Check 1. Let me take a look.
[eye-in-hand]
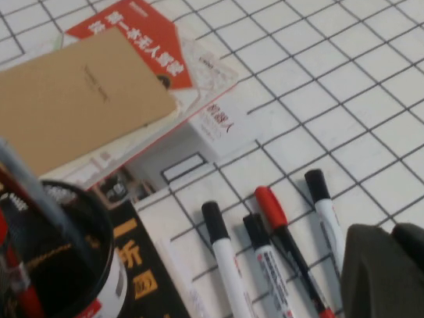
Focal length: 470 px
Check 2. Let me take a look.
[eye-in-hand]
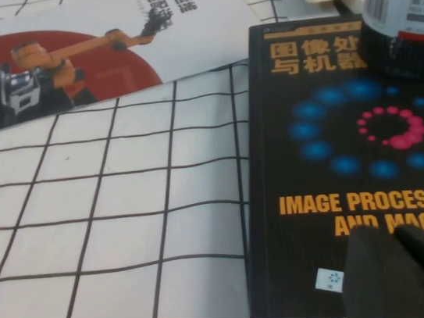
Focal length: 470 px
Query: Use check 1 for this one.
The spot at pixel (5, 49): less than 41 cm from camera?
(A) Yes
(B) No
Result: (B)
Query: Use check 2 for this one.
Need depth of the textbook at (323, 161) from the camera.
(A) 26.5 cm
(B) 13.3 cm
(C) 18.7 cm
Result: (A)
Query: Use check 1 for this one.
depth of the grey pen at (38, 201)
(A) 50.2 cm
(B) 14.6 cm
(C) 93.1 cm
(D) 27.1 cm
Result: (D)
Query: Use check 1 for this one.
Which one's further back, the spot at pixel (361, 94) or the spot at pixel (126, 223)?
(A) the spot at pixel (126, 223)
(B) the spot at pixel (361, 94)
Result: (B)
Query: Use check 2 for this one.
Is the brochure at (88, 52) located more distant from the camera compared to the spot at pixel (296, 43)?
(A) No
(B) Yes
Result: (B)
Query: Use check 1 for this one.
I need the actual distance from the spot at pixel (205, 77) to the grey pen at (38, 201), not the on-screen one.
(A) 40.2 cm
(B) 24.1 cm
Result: (B)
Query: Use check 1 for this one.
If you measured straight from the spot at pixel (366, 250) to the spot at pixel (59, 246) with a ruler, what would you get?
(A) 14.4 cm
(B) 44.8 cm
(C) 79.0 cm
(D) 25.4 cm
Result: (D)
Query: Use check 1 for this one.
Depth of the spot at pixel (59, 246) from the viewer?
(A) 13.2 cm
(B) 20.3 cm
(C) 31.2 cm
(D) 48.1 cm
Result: (C)
